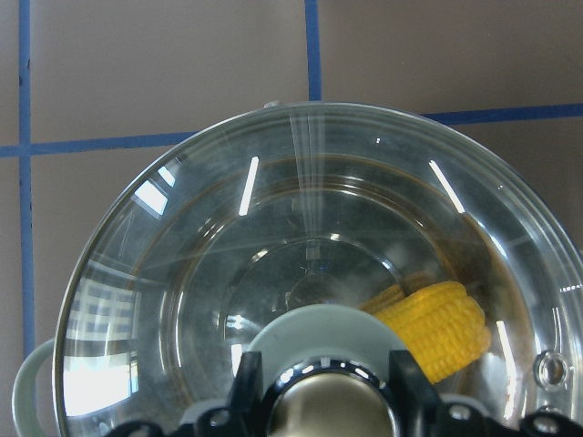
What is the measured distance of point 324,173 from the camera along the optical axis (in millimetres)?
244

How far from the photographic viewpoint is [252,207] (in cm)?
25.7

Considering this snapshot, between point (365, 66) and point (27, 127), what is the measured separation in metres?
0.28

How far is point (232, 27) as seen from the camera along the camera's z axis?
0.34 metres

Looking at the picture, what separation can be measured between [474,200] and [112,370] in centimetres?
20.4

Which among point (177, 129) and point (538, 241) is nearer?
point (538, 241)

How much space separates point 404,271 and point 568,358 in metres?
0.11

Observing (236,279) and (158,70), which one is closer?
(236,279)

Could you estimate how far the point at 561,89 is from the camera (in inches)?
12.55

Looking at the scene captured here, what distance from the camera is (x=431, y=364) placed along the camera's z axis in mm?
223

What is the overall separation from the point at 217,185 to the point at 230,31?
17.0cm

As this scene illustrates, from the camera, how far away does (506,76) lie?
0.32 meters

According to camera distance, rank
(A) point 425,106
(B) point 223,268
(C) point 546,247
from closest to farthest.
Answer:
(C) point 546,247 → (B) point 223,268 → (A) point 425,106

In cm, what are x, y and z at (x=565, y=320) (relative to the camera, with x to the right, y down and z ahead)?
(12.7, 4.9, 19.8)

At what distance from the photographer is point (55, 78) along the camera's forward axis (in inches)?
13.71

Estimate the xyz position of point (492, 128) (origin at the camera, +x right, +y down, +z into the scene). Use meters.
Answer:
(0.149, -0.066, 0.321)

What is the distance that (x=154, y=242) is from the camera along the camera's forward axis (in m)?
0.23
